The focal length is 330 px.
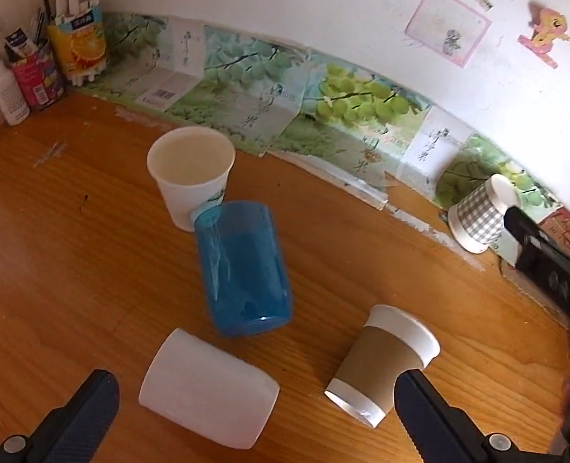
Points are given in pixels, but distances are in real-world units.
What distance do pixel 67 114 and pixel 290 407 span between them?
1.570 feet

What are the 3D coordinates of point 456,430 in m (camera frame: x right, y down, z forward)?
(0.047, 0.049, 0.066)

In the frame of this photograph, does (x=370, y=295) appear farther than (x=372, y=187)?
No

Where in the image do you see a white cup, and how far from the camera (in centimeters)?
[207, 395], 19.5 centimeters

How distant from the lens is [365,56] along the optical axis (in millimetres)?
336

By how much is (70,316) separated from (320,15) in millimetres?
407

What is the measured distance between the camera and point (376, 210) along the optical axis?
372 millimetres

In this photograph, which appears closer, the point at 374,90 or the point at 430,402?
the point at 430,402

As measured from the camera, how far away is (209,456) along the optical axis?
0.212 metres

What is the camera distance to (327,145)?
41.1 cm

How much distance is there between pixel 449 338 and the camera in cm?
30.4

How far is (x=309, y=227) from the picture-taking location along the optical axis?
0.342 meters

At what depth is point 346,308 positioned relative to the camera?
302mm

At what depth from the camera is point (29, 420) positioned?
0.620 feet

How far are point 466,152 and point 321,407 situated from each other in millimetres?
335

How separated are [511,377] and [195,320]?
0.359m

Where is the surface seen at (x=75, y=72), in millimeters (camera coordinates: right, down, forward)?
(-307, -259, 389)

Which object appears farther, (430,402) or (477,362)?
(477,362)
